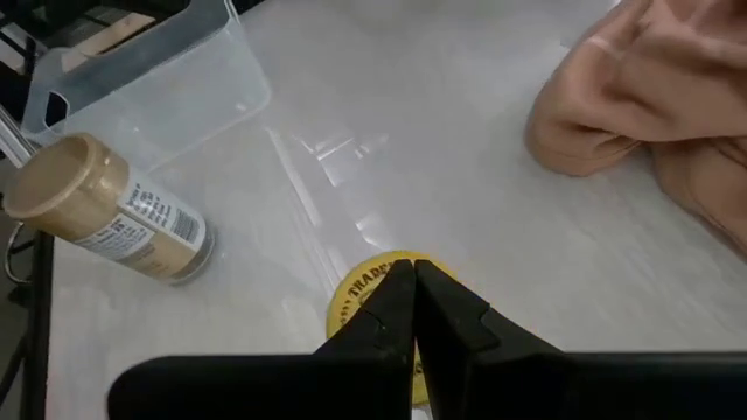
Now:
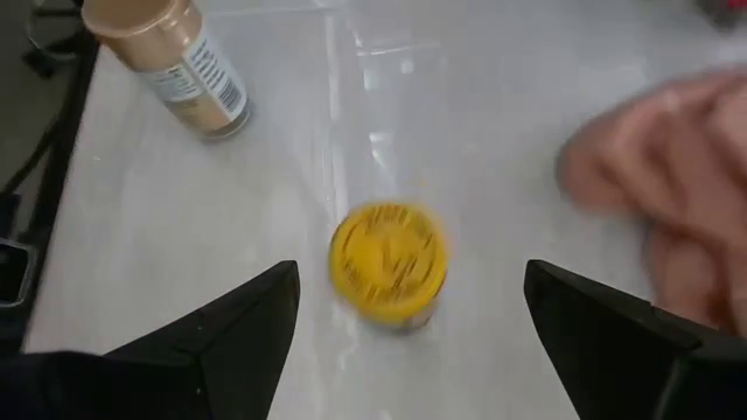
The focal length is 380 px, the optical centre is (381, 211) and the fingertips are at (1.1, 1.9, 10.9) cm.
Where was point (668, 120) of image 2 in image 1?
[608, 56]
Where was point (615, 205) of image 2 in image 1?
[606, 152]
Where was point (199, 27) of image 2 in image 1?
[127, 172]
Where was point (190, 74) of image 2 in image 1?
[134, 219]
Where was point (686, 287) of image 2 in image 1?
[728, 194]
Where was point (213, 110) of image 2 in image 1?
[172, 247]
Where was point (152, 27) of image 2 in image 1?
[75, 188]
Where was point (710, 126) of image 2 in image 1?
[649, 40]
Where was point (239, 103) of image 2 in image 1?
[199, 230]
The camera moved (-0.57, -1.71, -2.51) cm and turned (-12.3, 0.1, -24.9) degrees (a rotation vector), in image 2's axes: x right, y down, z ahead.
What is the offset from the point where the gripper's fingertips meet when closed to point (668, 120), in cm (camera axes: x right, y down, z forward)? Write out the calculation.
Same point in image 1: (608, 56)
Lens distortion: small
With the camera's turn undone = (608, 56) rotated by (12.3, -0.1, 24.9) degrees = (693, 80)
Parallax in y = 80 − 120 = -40 px
Pixels from centre = 80 − 211 = -131 px
Depth = (focal length × move down − pixels from centre × move ahead) / parallax = (380 × (-1.71) − (-131) × (-2.51)) / (-40) = (-649.8 − 328.81) / (-40) = -978.61 / (-40) = 24.5 cm
Right of the camera ≈ 18.7 cm
Down from the camera ≈ -5.9 cm
From the fingertips = (right, down, depth) − fingertips = (18.7, -5.9, 24.5) − (1.1, 1.9, 10.9) = (17.6, -7.8, 13.6) cm
Would the fingertips close on that exact spot? no
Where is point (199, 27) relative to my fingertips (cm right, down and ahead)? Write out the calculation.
Same point in image 1: (127, 172)
Lens distortion: small
With the camera's turn undone = (127, 172) rotated by (12.3, -0.1, 24.9) degrees = (167, -26)
Parallax in y = -26 − 27 = -53 px
Pixels from centre = -26 − 211 = -237 px
Depth = (focal length × move down − pixels from centre × move ahead) / parallax = (380 × (-1.71) − (-237) × (-2.51)) / (-53) = (-649.8 − 594.87) / (-53) = -1244.67 / (-53) = 23.5 cm
Right of the camera ≈ -11.4 cm
Down from the camera ≈ -11.5 cm
From the fingertips = (right, down, depth) − fingertips = (-11.4, -11.5, 23.5) − (1.1, 1.9, 10.9) = (-12.5, -13.4, 12.6) cm
Would the fingertips close on that exact spot? no
